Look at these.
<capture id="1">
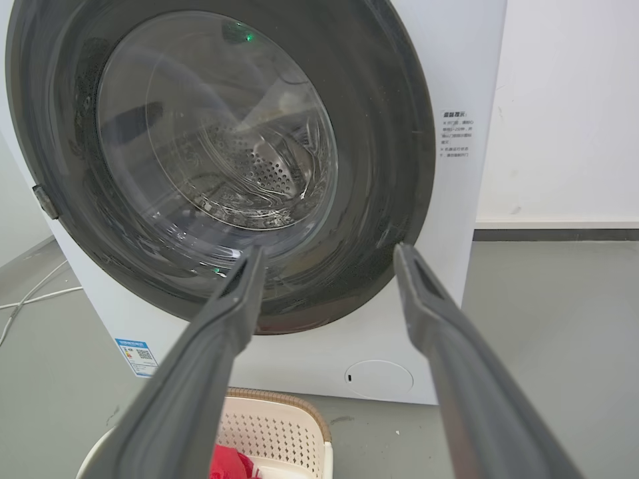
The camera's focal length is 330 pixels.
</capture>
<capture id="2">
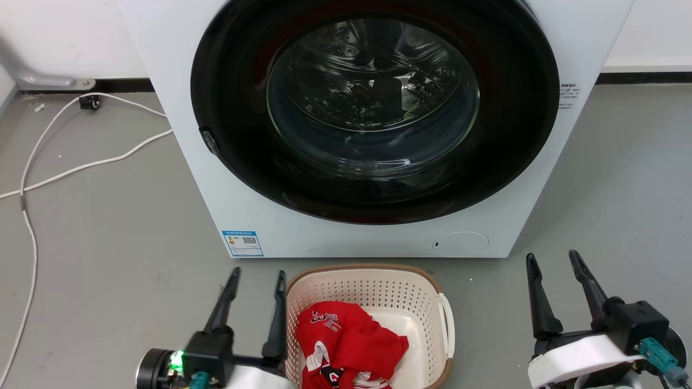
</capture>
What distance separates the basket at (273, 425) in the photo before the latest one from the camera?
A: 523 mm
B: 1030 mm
A
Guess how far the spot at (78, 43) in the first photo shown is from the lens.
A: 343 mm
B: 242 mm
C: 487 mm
A
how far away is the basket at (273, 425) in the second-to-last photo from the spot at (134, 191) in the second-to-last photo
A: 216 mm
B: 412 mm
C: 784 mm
B
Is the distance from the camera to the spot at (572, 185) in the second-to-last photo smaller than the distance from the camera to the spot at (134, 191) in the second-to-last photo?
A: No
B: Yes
A
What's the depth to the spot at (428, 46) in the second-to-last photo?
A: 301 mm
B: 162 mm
A
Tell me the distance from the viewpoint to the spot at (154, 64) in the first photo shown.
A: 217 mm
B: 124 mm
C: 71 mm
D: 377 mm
D
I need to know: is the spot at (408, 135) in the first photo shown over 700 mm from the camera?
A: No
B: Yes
A
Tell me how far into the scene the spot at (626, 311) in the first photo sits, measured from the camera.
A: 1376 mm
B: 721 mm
B
